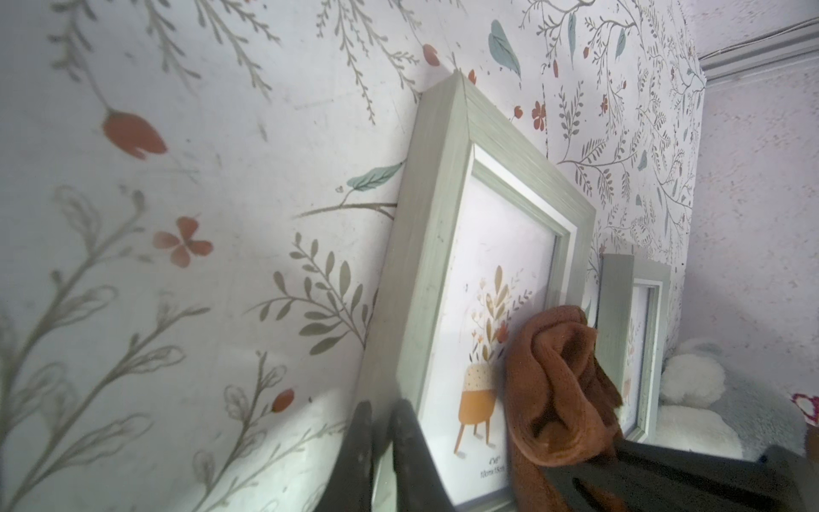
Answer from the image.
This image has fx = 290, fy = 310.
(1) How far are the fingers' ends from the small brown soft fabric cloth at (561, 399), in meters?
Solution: 0.092m
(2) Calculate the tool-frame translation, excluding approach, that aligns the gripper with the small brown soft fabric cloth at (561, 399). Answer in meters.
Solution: 0.081m to the right and 0.031m down
